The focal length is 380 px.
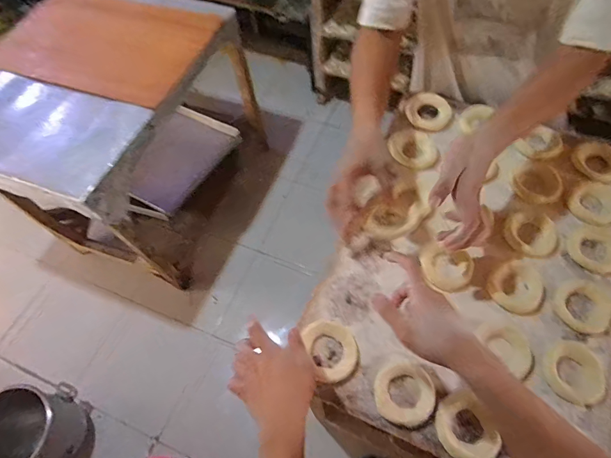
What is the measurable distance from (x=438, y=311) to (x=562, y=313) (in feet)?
0.86

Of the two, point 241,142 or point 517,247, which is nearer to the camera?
point 517,247

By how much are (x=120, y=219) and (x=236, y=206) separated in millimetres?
689

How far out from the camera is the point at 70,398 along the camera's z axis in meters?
1.38

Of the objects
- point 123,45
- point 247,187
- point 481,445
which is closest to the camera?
point 481,445

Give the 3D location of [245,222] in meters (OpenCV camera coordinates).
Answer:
(-0.277, -0.030, 1.775)

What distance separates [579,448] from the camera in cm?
36.2

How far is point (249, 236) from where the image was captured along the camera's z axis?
1.76 metres

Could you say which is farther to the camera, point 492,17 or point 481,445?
point 492,17

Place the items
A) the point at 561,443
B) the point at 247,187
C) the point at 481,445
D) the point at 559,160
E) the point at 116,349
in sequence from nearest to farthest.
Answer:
the point at 561,443 < the point at 481,445 < the point at 559,160 < the point at 116,349 < the point at 247,187

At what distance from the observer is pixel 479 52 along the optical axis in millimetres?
732

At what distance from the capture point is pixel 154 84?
1256 millimetres

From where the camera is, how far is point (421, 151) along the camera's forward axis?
70.4 cm

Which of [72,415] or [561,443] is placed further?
[72,415]

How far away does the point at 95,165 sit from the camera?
1036 millimetres

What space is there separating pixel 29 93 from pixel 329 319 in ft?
4.00

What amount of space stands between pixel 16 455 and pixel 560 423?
62.13 inches

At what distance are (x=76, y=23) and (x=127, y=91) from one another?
41.3cm

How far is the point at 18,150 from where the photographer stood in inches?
44.27

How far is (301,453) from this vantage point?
40.0 cm

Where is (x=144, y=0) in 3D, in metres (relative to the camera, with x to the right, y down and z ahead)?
(-0.594, -0.846, 1.449)

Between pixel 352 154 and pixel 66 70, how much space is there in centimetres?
111.9

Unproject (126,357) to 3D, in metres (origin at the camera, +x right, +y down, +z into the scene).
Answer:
(-0.699, 0.502, 1.498)
